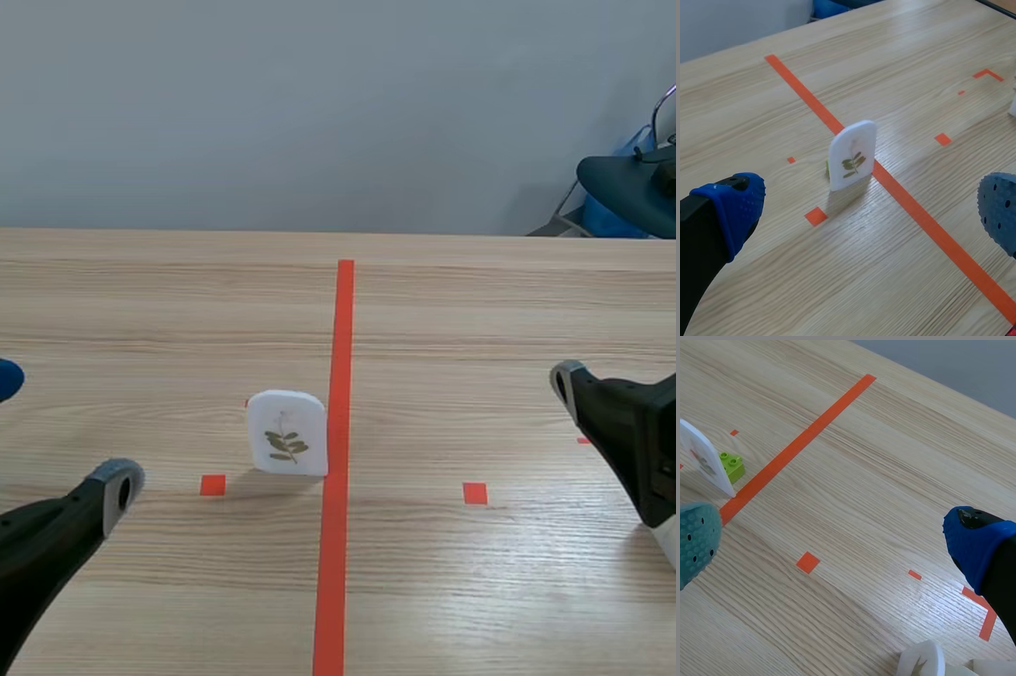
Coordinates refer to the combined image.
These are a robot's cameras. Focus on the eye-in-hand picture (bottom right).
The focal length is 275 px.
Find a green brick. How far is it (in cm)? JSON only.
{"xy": [732, 466], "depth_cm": 33.2}
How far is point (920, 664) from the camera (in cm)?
21.2
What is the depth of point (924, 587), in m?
0.303
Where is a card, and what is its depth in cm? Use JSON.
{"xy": [702, 456], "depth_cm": 29.0}
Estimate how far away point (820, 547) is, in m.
0.313
